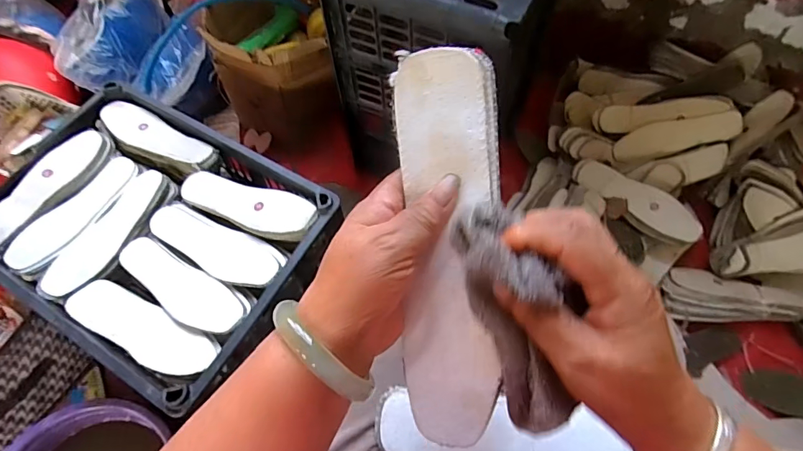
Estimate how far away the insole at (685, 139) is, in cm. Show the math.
Opposite edges: (612, 149), (742, 123)
True size ≈ 26.3 cm
Size in the image = √((742 - 612)² + (149 - 123)²) = 133 px
Focal length ≈ 460 px
Distance = focal length × true size / size in the image = 460 × 26.3 / 133 = 91.0 cm
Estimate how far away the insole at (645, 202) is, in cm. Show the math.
Opposite edges: (573, 172), (701, 236)
True size ≈ 26.9 cm
Size in the image = √((701 - 573)² + (236 - 172)²) = 143 px
Distance = focal length × true size / size in the image = 460 × 26.9 / 143 = 86.5 cm
